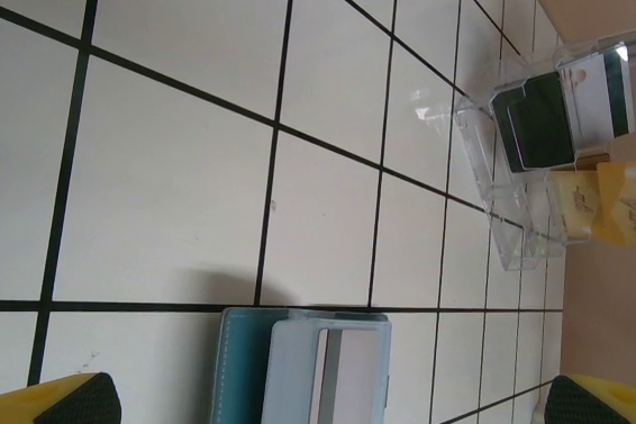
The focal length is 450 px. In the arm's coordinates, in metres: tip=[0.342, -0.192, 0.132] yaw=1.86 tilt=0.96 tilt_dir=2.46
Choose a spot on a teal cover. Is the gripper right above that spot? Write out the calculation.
Teal cover: at (238, 412)
Spot straight below the gripper: (93, 324)
Gap right in the image: about 0.056 m
Gap up in the image: about -0.046 m
Image right, in the arm's axes = (cos(yaw), sin(yaw)) = (cos(1.86), sin(1.86)) = (-0.285, 0.958)
Image up, in the arm's axes = (-sin(yaw), cos(yaw)) = (-0.958, -0.285)
Move = gap right * image right + gap up * image up = 0.056 * (-0.285, 0.958) + (-0.046) * (-0.958, -0.285) = (0.028, 0.067) m
New position = tip + move = (0.342, -0.192) + (0.028, 0.067) = (0.370, -0.125) m
Length of the move = sqrt(0.028^2 + 0.067^2) = 0.073 m
Lined up (within 0.02 m)? 0.073 >= 0.02, so no
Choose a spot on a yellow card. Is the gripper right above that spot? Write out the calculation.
Yellow card: at (632, 191)
Spot straight below the gripper: (93, 324)
Gap right in the image: about 0.419 m
Gap up in the image: about 0.080 m
Image right, in the arm's axes = (cos(yaw), sin(yaw)) = (cos(1.86), sin(1.86)) = (-0.285, 0.958)
Image up, in the arm's axes = (-sin(yaw), cos(yaw)) = (-0.958, -0.285)
Move = gap right * image right + gap up * image up = 0.419 * (-0.285, 0.958) + 0.080 * (-0.958, -0.285) = (-0.196, 0.379) m
New position = tip + move = (0.342, -0.192) + (-0.196, 0.379) = (0.146, 0.187) m
Length of the move = sqrt((-0.196)^2 + 0.379^2) = 0.427 m
Lined up (within 0.02 m)? 0.427 >= 0.02, so no
